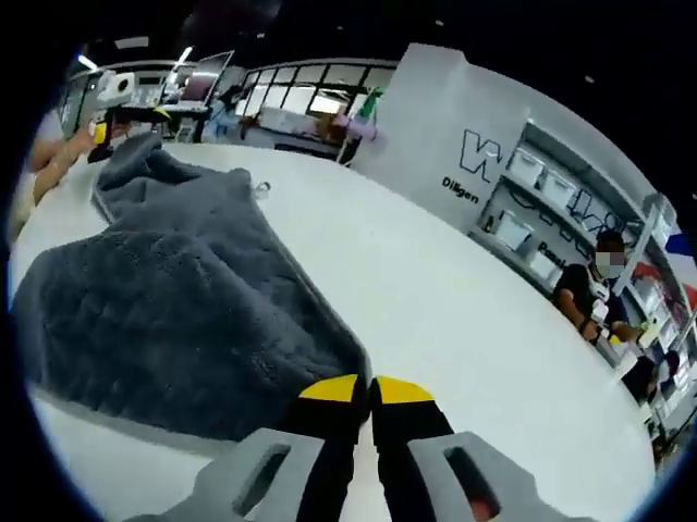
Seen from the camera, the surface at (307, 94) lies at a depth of 364.7 cm.
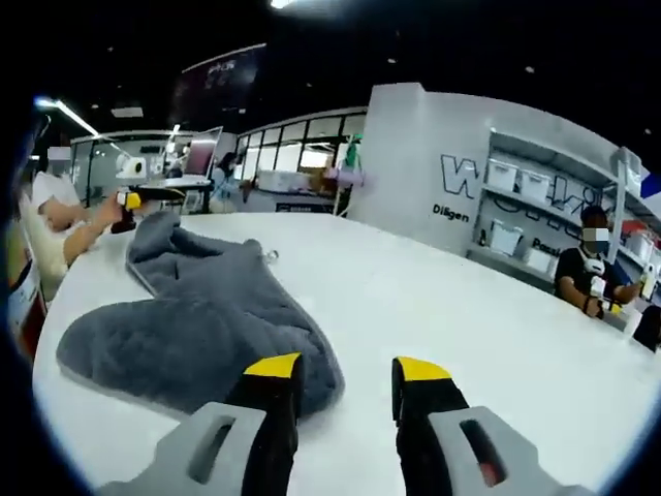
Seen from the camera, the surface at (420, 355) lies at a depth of 22.8 cm.
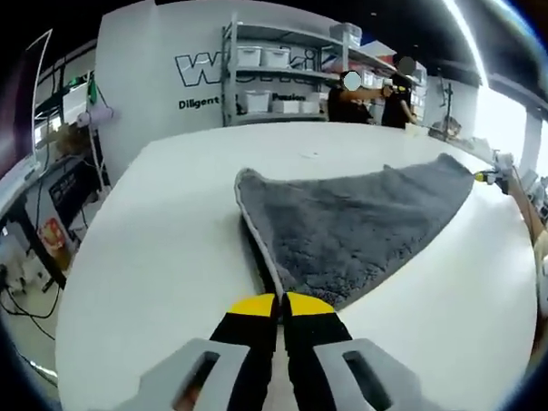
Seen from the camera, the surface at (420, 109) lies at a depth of 326.8 cm.
